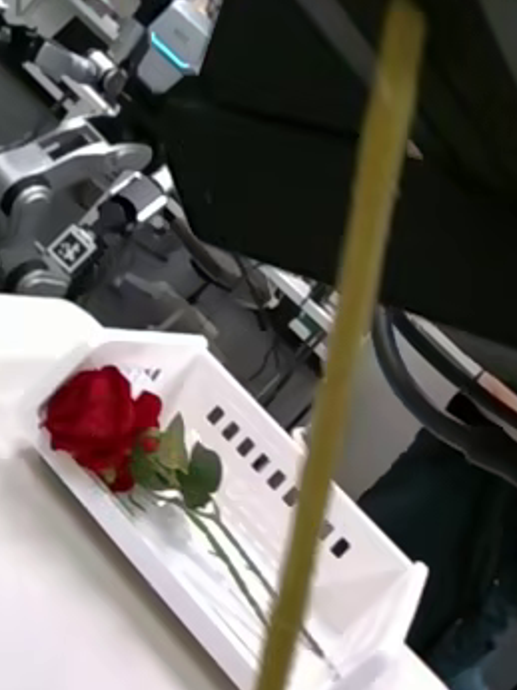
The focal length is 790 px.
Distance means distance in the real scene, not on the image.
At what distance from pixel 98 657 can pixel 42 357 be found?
38.6cm

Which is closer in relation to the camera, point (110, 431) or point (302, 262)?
point (302, 262)

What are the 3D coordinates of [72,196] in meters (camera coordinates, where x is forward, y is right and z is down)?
(2.205, -0.520, -0.422)

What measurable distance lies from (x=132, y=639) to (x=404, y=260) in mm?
583

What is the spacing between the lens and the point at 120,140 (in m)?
2.208

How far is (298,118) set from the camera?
9.4 cm

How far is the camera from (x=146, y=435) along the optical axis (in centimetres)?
69.9

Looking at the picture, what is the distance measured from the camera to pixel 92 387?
2.206 ft

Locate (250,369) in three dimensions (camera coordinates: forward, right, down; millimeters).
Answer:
(4070, -37, 120)

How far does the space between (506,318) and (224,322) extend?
4.074 metres

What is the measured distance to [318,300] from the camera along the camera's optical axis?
292.7 cm

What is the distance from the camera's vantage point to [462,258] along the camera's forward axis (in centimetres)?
8.3

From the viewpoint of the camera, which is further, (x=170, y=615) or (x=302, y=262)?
(x=170, y=615)

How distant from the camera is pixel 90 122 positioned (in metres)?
2.197

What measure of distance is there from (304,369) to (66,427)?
3489 millimetres

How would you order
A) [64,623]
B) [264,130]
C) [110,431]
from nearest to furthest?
[264,130] → [64,623] → [110,431]

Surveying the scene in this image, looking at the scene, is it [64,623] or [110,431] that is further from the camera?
[110,431]

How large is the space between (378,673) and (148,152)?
6.022 ft

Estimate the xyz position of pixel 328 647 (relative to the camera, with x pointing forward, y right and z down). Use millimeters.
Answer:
(801, 70, 297)

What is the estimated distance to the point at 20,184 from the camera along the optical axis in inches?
79.28

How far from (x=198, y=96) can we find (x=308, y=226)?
2.3 centimetres

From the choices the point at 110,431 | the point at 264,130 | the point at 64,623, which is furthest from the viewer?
the point at 110,431

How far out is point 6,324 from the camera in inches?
34.46
